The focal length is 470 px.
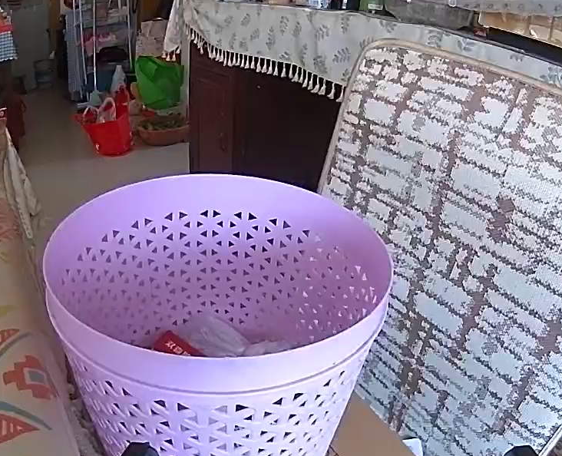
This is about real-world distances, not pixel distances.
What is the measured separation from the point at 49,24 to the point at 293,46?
439.4 cm

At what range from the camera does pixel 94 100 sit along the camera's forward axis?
357.7 centimetres

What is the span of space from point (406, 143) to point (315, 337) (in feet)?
0.80

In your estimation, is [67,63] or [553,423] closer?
[553,423]

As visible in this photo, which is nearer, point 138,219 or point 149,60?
point 138,219

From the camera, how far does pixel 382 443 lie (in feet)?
1.46

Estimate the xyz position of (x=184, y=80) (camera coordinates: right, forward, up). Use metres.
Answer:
(-0.664, 3.085, 1.026)

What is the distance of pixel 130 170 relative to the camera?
2452mm

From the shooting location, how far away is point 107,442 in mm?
258

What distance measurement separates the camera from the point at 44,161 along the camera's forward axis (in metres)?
2.59

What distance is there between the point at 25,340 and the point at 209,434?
119 mm

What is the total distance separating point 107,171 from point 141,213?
2274 millimetres

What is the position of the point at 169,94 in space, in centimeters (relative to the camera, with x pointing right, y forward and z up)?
(-74.3, 299.2, 90.4)

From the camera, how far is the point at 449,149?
1.486ft

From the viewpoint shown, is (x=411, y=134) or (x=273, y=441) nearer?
(x=273, y=441)

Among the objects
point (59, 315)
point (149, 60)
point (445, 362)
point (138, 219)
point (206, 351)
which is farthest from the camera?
point (149, 60)

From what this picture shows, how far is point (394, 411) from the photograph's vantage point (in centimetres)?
54.2

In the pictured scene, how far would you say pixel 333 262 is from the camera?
1.158 ft

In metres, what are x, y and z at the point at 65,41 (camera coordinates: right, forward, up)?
(-2.017, 3.859, 1.822)

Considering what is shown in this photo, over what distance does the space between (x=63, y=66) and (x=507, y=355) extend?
4.66 m

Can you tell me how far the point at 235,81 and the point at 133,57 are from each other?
9.041 feet

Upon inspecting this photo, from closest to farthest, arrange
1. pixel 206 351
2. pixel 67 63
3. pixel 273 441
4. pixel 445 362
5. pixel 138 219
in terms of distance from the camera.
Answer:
pixel 273 441
pixel 138 219
pixel 206 351
pixel 445 362
pixel 67 63

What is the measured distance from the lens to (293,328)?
39.7 cm
